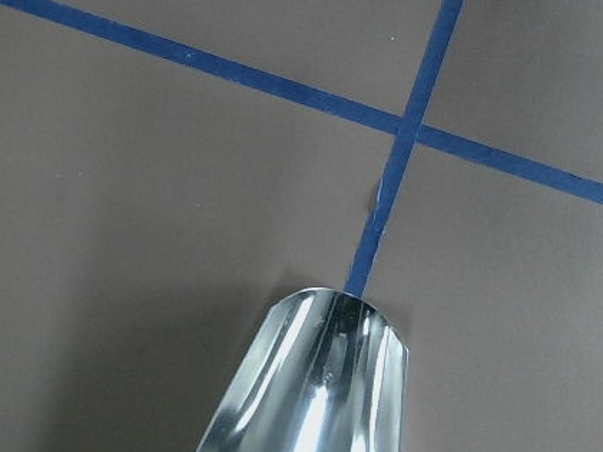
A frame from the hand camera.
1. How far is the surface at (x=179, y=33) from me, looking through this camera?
33 centimeters
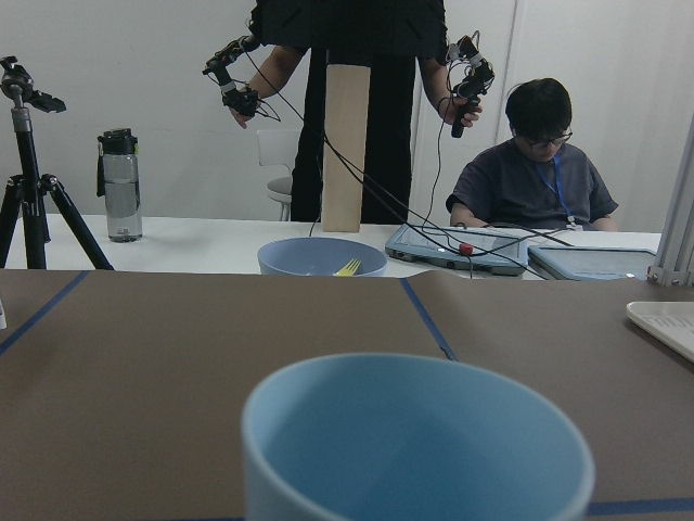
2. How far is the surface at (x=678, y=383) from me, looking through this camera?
45 centimeters
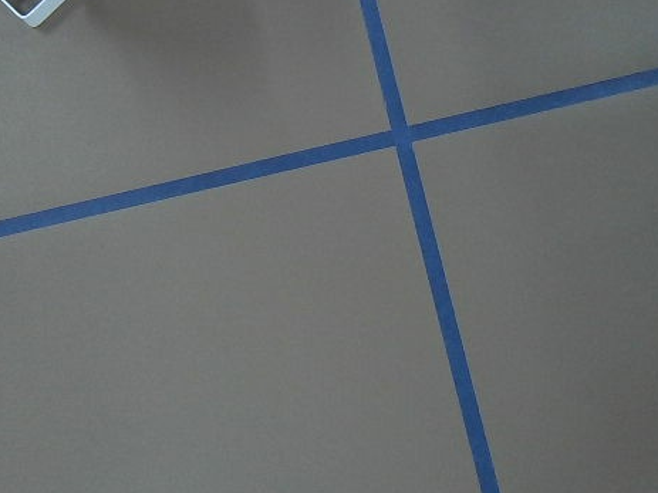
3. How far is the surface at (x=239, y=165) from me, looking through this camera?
39 centimeters
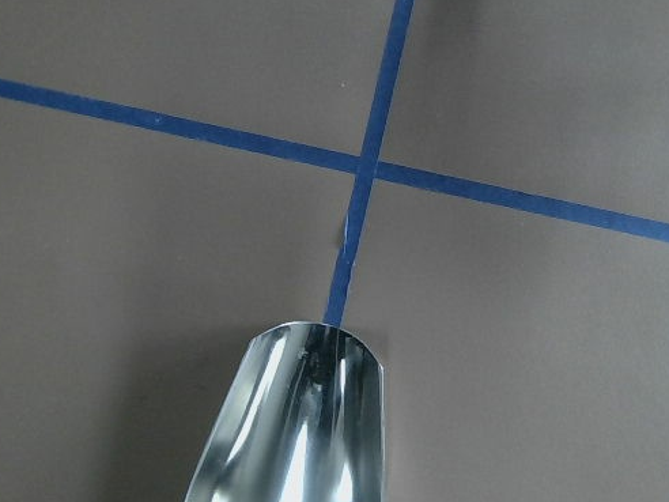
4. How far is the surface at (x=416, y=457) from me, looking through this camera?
34 centimeters
